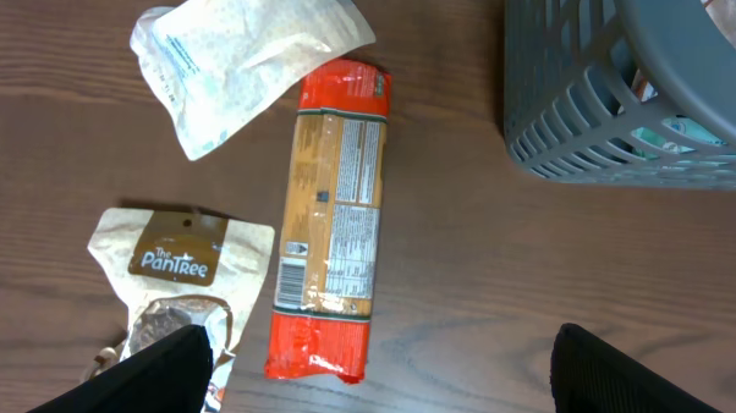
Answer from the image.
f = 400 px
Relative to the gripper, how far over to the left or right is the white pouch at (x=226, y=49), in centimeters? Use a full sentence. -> In the left-right direction, the white pouch at (x=226, y=49) is displaced from the claw by 13.0cm to the left.
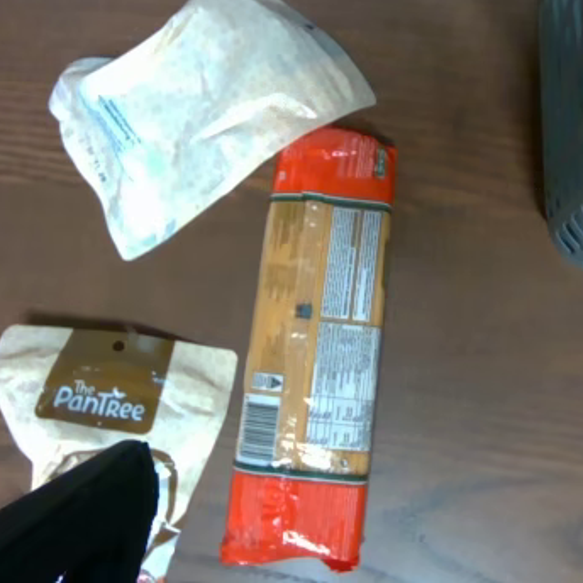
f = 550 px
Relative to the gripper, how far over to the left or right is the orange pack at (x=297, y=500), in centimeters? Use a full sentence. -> In the left-right direction, the orange pack at (x=297, y=500) is displaced from the claw by 4.8cm to the left.
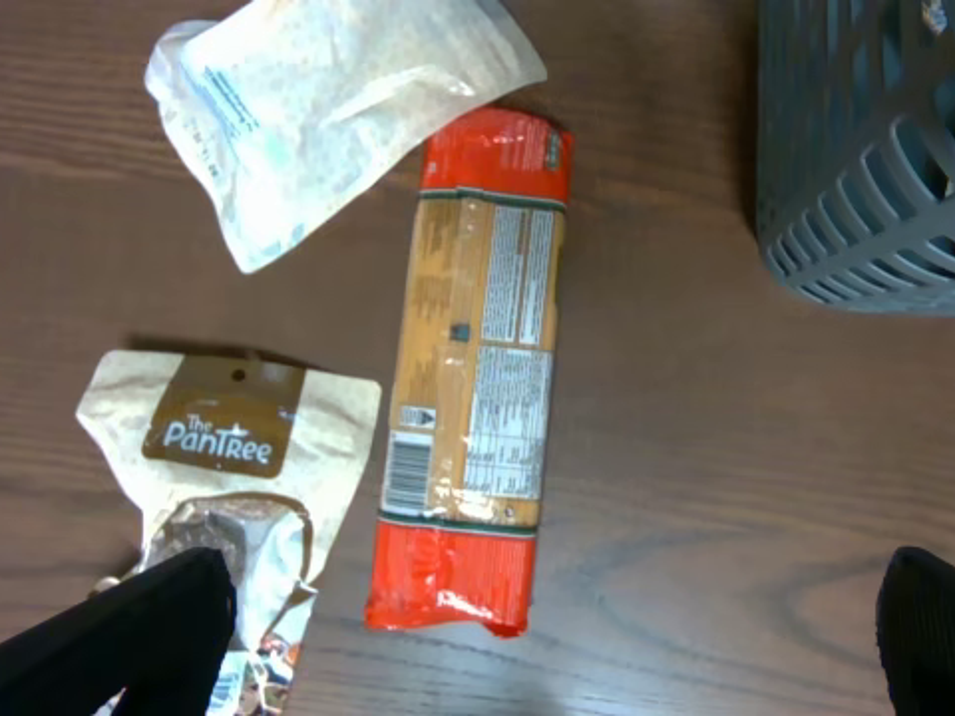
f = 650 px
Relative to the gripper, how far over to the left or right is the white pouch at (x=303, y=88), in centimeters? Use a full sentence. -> In the left-right direction, the white pouch at (x=303, y=88) is displaced from the claw by 12.9cm to the left.
